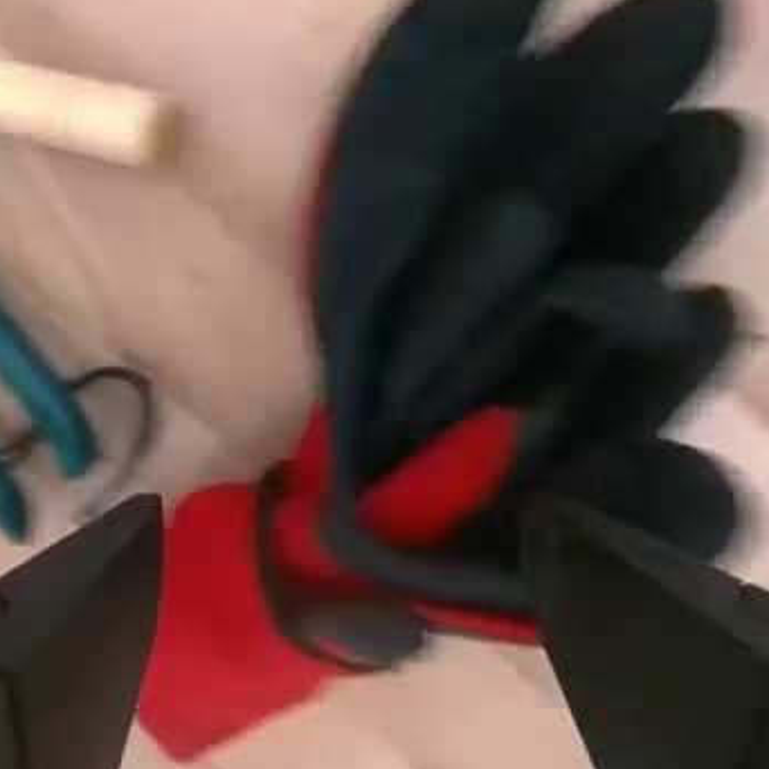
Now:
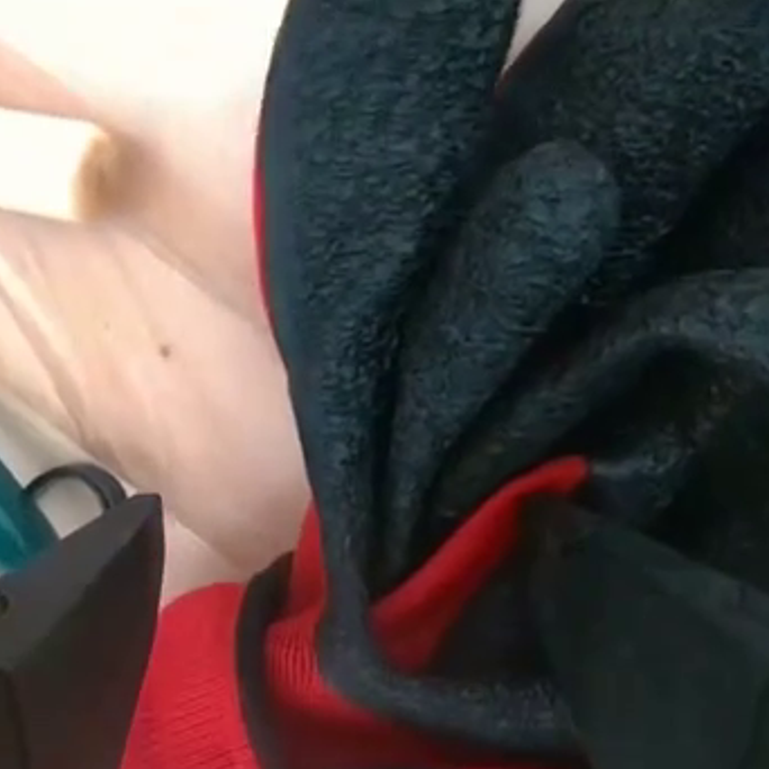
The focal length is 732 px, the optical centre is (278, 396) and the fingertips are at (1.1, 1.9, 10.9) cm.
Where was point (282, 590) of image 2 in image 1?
[284, 481]
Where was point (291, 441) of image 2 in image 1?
[296, 360]
